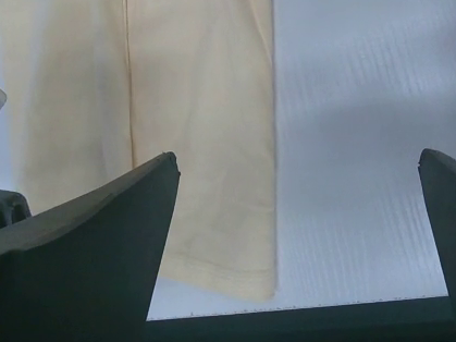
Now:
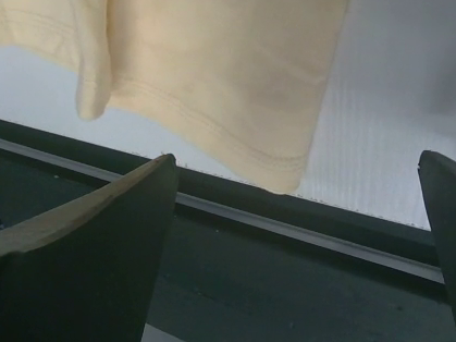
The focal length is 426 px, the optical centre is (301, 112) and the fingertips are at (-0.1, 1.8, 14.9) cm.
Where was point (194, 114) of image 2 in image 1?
[195, 262]
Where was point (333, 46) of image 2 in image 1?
[273, 186]
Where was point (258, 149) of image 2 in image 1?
[242, 272]
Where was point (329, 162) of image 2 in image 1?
[291, 272]
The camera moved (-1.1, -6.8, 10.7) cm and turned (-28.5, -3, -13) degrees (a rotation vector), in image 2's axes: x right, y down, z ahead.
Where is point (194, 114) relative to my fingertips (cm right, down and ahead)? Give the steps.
In image 1: (195, 262)
Lens distortion: small
Corrected for the turn = (195, 262) rotated by (28.5, 3, 13) degrees = (216, 21)
Disparity in y = 21 - 114 = -93 px
Pixels from centre = 21 - 112 = -91 px
Depth = (focal length * move down - pixels from centre * move ahead) / disparity = (426 * (-6.8) - (-91) * 10.7) / (-93) = (-2896.8 - (-973.7)) / (-93) = -1923.1 / (-93) = 20.7 cm
Right of the camera = (x - centre x) * depth / focal length = (194 - 301) * 20.7 / 426 = -5.2 cm
Down from the camera = (y - centre y) * depth / focal length = (114 - 112) * 20.7 / 426 = 0.1 cm
Offset = (right, down, depth) - fingertips = (-5.2, 0.1, 20.7) - (-0.1, 1.8, 14.9) = (-5.1, -1.7, 5.8) cm
Between the fingers? no
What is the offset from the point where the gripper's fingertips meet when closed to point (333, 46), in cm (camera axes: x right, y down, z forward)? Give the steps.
In image 1: (273, 186)
Lens distortion: small
Corrected for the turn = (273, 186) rotated by (28.5, 3, 13) degrees = (303, -36)
Disparity in y = -36 - 46 = -82 px
Pixels from centre = -36 - 112 = -148 px
Depth = (focal length * move down - pixels from centre * move ahead) / disparity = (426 * (-6.8) - (-148) * 10.7) / (-82) = (-2896.8 - (-1583.6)) / (-82) = -1313.2 / (-82) = 16.0 cm
Right of the camera = (x - centre x) * depth / focal length = (333 - 301) * 16.0 / 426 = 1.2 cm
Down from the camera = (y - centre y) * depth / focal length = (46 - 112) * 16.0 / 426 = -2.5 cm
Offset = (right, down, depth) - fingertips = (1.2, -2.5, 16.0) - (-0.1, 1.8, 14.9) = (1.3, -4.3, 1.1) cm
Between the fingers? no
